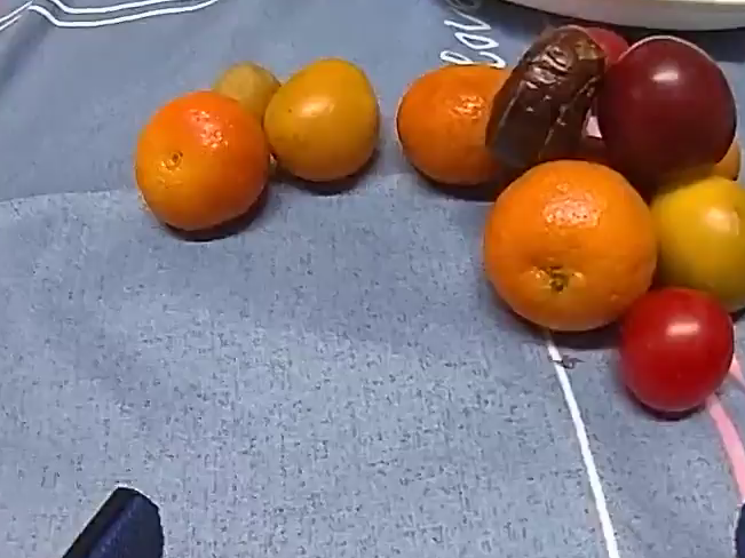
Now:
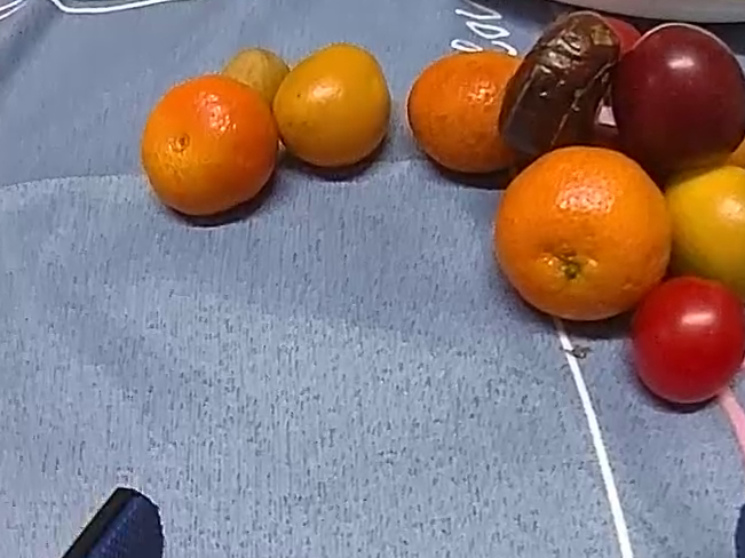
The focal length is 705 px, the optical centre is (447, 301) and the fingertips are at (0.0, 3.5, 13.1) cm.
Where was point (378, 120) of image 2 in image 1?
[367, 134]
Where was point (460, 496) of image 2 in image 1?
[451, 505]
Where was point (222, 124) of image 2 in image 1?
[214, 140]
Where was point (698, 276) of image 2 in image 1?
[684, 286]
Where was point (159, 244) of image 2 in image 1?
[153, 258]
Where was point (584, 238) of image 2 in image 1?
[570, 251]
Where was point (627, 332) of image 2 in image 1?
[614, 342]
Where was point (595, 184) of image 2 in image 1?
[580, 198]
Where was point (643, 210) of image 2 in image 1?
[628, 223]
